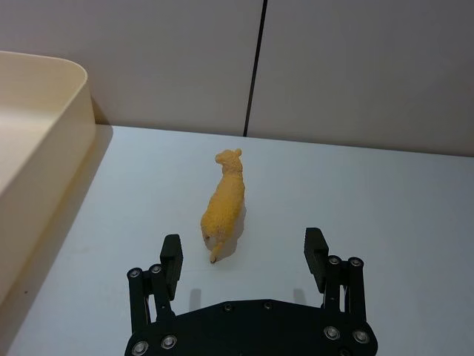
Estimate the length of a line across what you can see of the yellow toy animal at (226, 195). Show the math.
Physical size ≈ 10.8 cm
Edges: (211, 262), (237, 148)
Size in the image = √((237 − 211)² + (262 − 148)²) = 117 px
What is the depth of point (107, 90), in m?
0.37
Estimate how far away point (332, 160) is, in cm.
39.1
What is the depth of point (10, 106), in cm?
35.6
